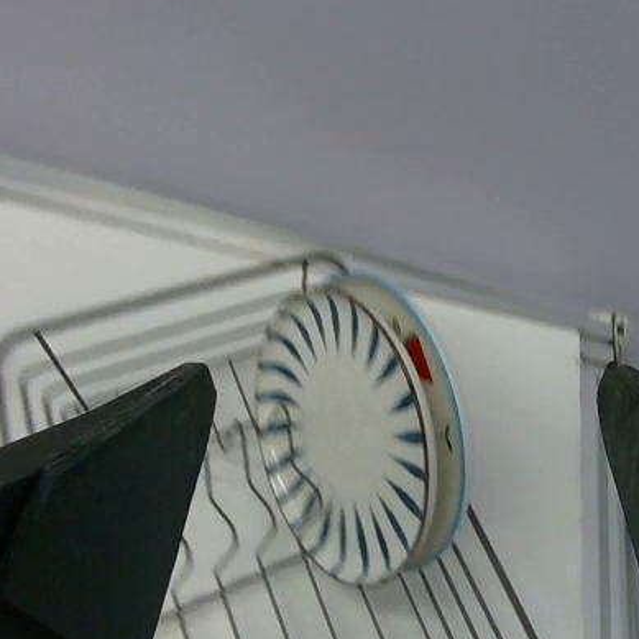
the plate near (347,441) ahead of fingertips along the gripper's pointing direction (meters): 0.127
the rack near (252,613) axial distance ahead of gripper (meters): 0.044
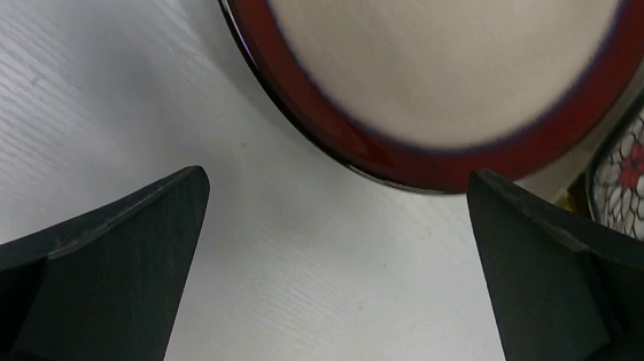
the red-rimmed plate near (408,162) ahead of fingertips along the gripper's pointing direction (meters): 0.017
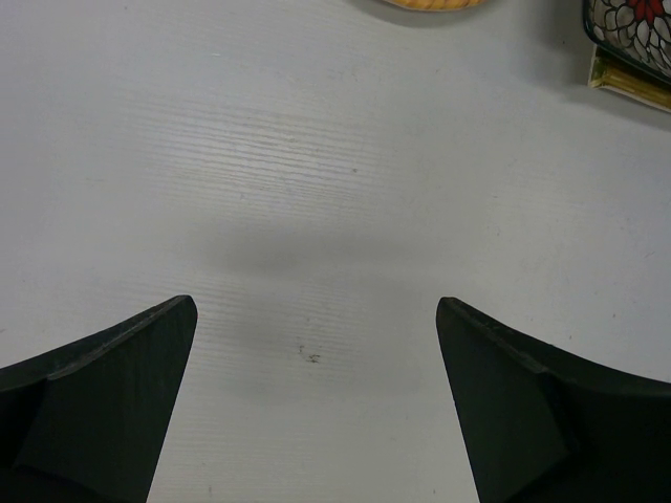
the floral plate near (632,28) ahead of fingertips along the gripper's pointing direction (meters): 0.177
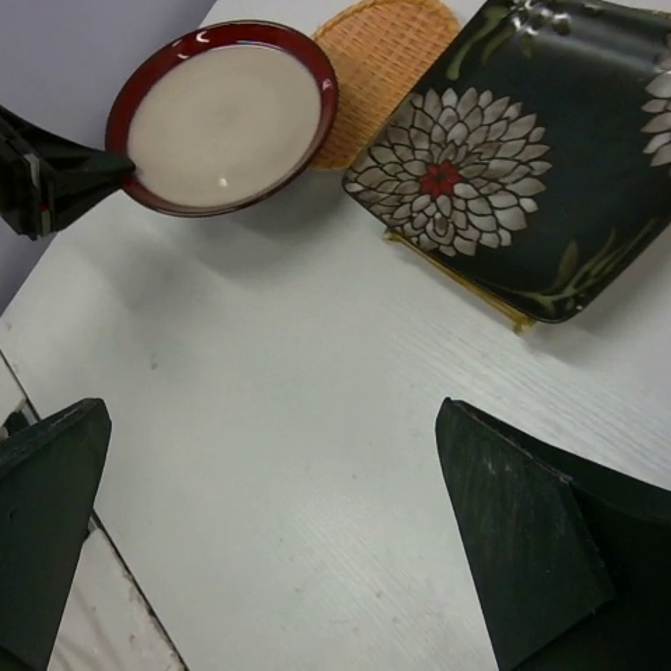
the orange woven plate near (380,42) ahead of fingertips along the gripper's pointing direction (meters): 0.431
